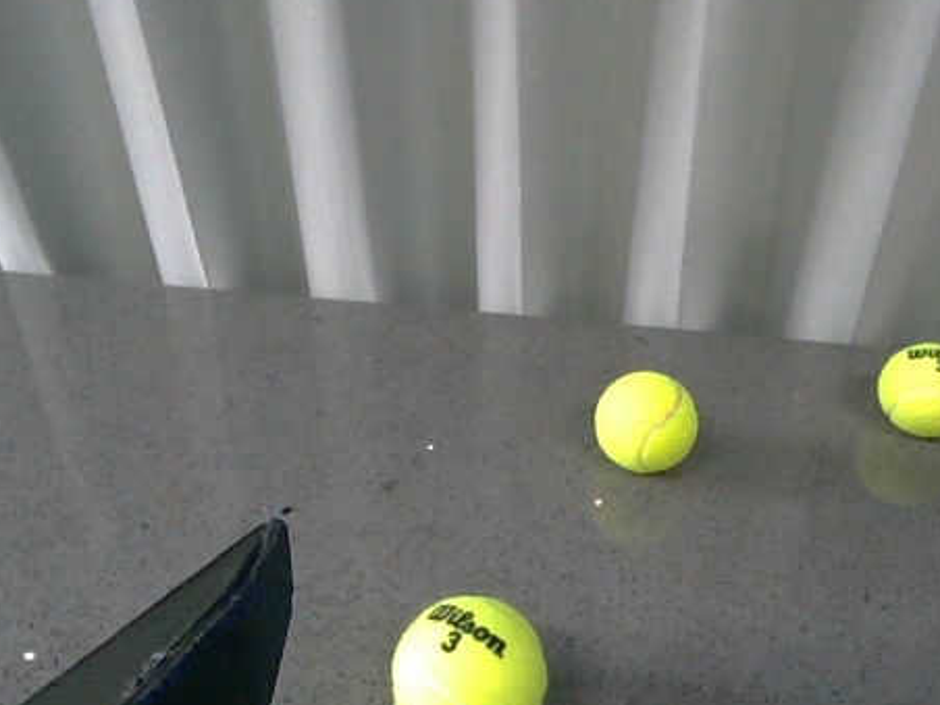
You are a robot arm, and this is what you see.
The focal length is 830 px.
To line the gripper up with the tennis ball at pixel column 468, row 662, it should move 2 inches left and 8 inches down.
